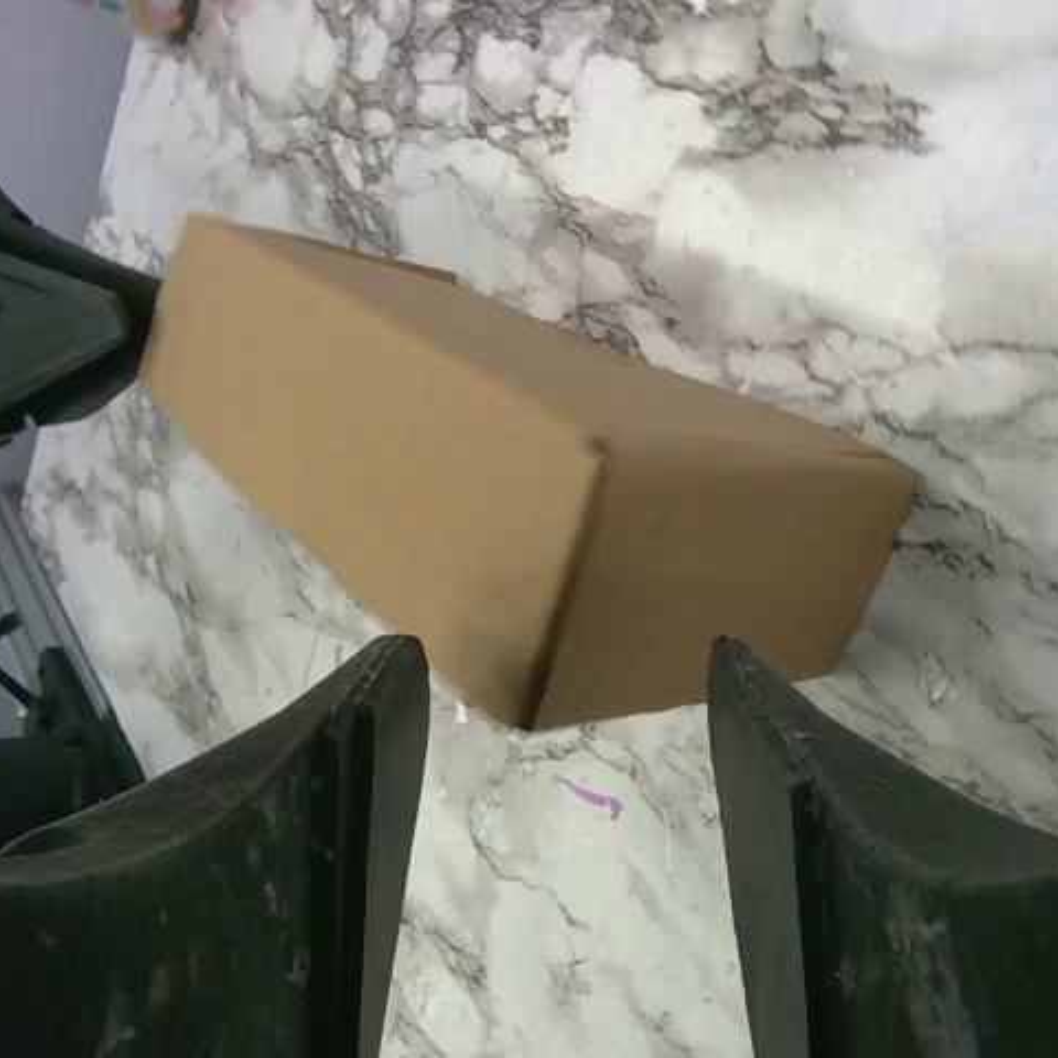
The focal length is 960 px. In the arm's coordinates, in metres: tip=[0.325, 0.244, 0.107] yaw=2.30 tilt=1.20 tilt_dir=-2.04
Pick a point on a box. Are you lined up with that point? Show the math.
Box: at (576, 512)
Where the gripper would land if lowered vertically: (573, 656)
Error right in the picture ~ 0.008 m
Error up in the picture ~ 0.021 m
Picture right, in the arm's axes = (cos(yaw), sin(yaw)) = (cos(2.30), sin(2.30)) = (-0.666, 0.746)
Picture up, in the arm's axes = (-sin(yaw), cos(yaw)) = (-0.746, -0.666)
Move = error right * picture right + error up * picture up = 0.008 * (-0.666, 0.746) + 0.021 * (-0.746, -0.666) = (-0.021, -0.008) m
Goal = tip + move = (0.325, 0.244) + (-0.021, -0.008) = (0.304, 0.236) m
Distance to move = sqrt((-0.021)**2 + (-0.008)**2) = 0.022 m
Lined up (within 0.02 m)? 0.022 >= 0.02, so no
